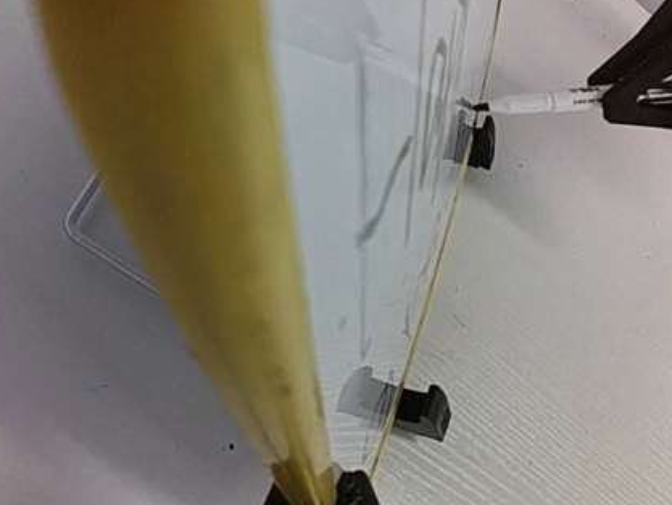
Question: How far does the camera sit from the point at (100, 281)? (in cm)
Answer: About 20.3 cm

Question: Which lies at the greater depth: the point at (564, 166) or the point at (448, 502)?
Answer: The point at (564, 166)

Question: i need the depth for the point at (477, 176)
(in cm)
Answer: About 30.4 cm

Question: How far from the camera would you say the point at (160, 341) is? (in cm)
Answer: About 20.2 cm

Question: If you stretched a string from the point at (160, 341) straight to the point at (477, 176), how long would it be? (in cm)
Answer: About 19.5 cm

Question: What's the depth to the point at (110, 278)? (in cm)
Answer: About 20.5 cm

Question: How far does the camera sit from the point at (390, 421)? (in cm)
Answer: About 21.9 cm

